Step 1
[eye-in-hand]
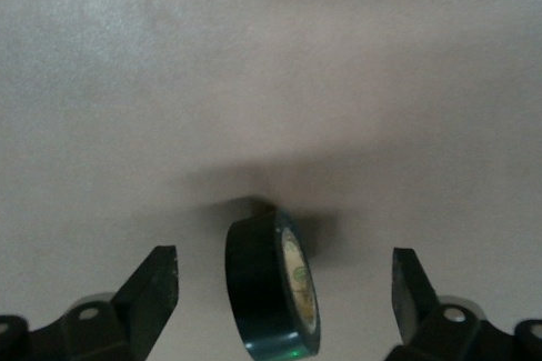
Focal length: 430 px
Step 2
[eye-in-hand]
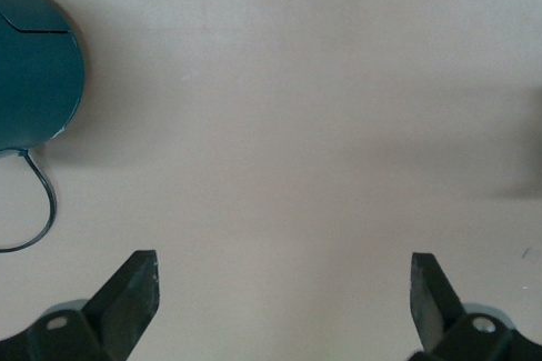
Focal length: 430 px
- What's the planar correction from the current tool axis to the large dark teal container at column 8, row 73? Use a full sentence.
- Depth aside, aligning with the large dark teal container at column 8, row 73 needs a move of 0.310 metres left and 0.083 metres up.
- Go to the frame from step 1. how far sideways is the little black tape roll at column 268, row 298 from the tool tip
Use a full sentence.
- The lateral offset of the little black tape roll at column 268, row 298 from the gripper fingertips is 0.003 metres left.
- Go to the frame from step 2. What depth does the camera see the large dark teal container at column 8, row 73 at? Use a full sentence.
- The large dark teal container at column 8, row 73 has a depth from the camera of 0.450 metres.
